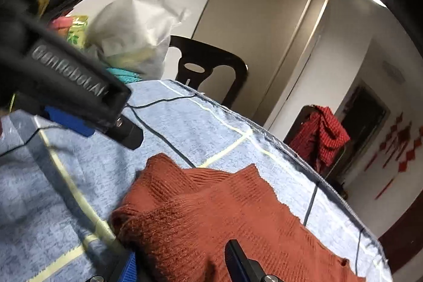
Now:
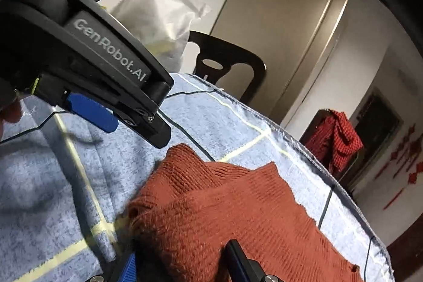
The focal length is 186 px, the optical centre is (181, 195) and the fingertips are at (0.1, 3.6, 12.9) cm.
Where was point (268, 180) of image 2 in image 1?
[249, 182]
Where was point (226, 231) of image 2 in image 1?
[208, 234]
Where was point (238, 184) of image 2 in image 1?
[219, 188]
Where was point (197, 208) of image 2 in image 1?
[182, 213]
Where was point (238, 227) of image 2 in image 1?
[220, 230]
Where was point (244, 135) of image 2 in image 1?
[225, 138]
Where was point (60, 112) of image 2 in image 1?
[45, 128]
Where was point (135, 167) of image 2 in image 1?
[117, 178]
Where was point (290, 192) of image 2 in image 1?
[271, 192]
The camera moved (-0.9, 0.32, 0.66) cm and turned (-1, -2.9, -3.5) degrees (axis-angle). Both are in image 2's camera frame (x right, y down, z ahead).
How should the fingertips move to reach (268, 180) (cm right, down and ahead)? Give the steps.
In image 1: (249, 182)
Lens distortion: small
With the camera's turn undone = (249, 182) rotated by (1, 2.9, 3.5) degrees = (261, 183)
Parallax in x = 261 − 268 = -7 px, too small to triangulate
Estimated depth ≈ 18.4 cm
Right of the camera ≈ 9.4 cm
Down from the camera ≈ -1.7 cm
Offset = (right, down, depth) − fingertips = (9.4, -1.7, 18.4) − (0.1, 3.6, 12.9) = (9.3, -5.3, 5.5) cm
Between the fingers? no
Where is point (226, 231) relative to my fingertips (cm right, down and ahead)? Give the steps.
In image 1: (208, 234)
Lens distortion: too large to triangulate
Estimated depth ≈ 12.3 cm
Right of the camera = (x − centre x) × depth ÷ focal length = (226 − 181) × 12.3 ÷ 186 = 3.0 cm
Down from the camera = (y − centre y) × depth ÷ focal length = (231 − 195) × 12.3 ÷ 186 = 2.4 cm
Offset = (right, down, depth) − fingertips = (3.0, 2.4, 12.3) − (0.1, 3.6, 12.9) = (2.9, -1.2, -0.6) cm
Between the fingers? maybe
